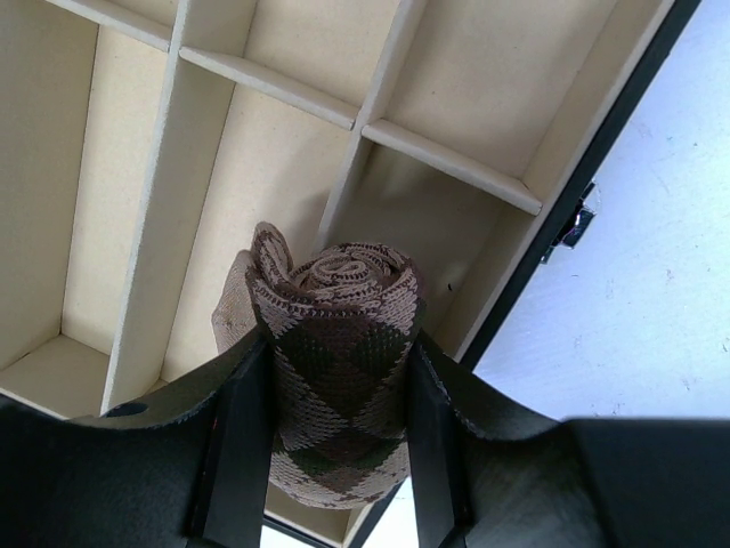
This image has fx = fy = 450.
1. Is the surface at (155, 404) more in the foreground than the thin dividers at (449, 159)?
yes
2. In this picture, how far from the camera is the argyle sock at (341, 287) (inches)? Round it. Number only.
5
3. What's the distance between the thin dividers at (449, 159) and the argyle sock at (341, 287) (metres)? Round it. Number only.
0.05
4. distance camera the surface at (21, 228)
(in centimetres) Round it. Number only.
18
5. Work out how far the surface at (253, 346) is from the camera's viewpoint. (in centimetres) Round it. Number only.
12
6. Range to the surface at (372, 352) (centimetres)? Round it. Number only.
11
